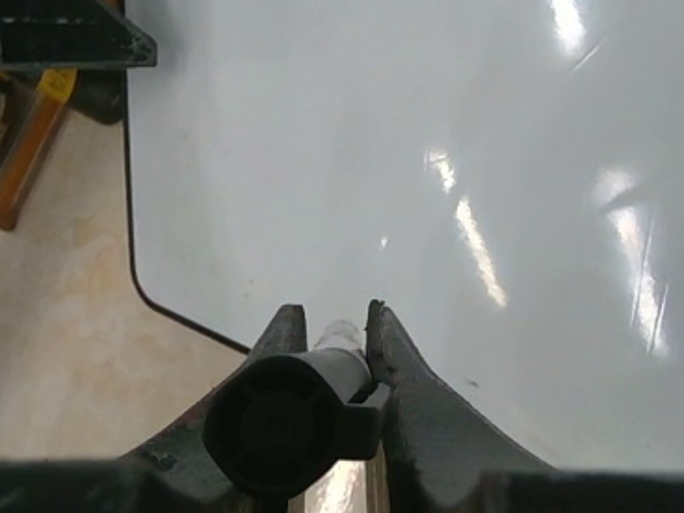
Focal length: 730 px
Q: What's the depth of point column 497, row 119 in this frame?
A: about 28.4 cm
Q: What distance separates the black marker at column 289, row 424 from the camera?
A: about 8.4 cm
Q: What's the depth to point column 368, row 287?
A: about 34.0 cm
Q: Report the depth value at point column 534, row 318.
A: about 29.9 cm
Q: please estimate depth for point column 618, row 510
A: about 3.4 cm
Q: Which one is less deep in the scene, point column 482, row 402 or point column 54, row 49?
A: point column 482, row 402
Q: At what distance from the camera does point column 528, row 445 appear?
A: about 31.7 cm
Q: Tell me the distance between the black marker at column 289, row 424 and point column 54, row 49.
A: about 35.9 cm
